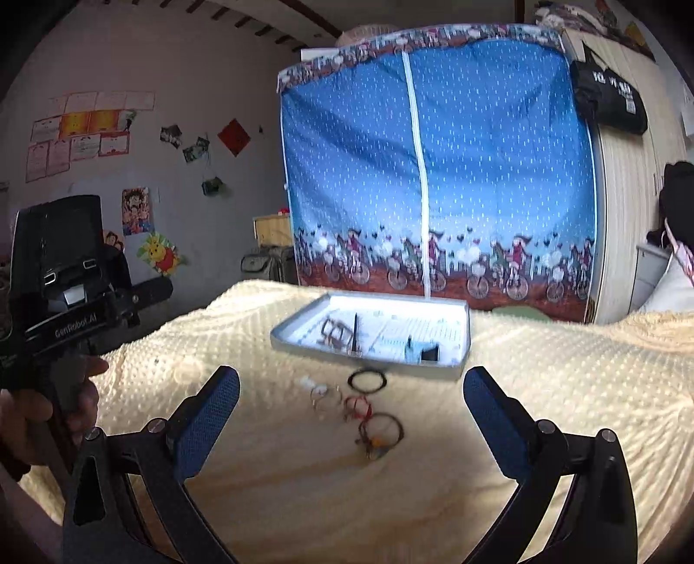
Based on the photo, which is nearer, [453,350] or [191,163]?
[453,350]

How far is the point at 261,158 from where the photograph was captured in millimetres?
2622

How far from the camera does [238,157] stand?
2.354 metres

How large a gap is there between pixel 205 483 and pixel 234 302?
64.3 centimetres

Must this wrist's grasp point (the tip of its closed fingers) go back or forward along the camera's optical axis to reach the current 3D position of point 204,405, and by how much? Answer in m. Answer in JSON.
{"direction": "back", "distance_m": 0.055}

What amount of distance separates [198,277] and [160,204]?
0.750 metres

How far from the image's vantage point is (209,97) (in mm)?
1855

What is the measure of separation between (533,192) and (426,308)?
715 mm

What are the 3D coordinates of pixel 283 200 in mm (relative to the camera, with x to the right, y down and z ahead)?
(-776, -1102, 2981)

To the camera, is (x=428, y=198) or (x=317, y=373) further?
(x=428, y=198)

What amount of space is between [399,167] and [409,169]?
4.8cm

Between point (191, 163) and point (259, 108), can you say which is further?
point (259, 108)

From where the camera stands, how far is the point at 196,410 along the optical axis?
71mm

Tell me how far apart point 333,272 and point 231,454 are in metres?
1.201

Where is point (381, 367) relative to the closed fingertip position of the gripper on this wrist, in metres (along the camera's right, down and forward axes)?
(0.050, 0.078, 0.267)

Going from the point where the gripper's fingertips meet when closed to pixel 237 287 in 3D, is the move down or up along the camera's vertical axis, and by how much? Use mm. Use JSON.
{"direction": "up", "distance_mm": 55}

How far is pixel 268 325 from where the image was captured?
1.829 ft

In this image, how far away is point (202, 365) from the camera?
0.395 metres

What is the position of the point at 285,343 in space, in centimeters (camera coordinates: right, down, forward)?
(-11.4, 9.2, 46.7)

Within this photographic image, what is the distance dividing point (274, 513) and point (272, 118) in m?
3.476

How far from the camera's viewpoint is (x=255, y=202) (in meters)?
2.642

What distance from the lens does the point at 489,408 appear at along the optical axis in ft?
0.257

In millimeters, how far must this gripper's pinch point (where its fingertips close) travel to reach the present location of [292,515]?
176

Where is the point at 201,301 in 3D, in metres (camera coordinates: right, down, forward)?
(-1.341, 0.077, 2.178)

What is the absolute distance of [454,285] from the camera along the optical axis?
42.45 inches

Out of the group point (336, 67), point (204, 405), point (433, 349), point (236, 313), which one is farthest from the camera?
point (336, 67)

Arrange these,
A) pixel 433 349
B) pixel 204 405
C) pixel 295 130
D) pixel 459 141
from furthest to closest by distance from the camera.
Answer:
pixel 295 130, pixel 459 141, pixel 433 349, pixel 204 405
